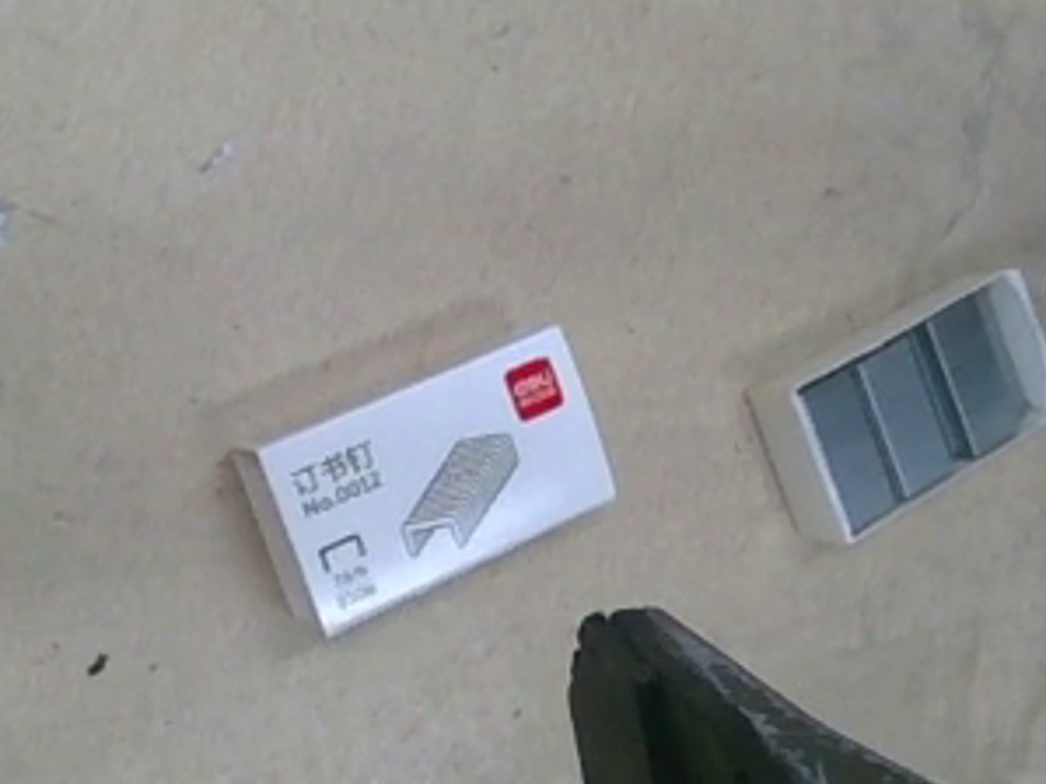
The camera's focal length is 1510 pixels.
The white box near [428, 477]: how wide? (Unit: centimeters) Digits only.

3.1

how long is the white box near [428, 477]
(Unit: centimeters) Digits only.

5.7

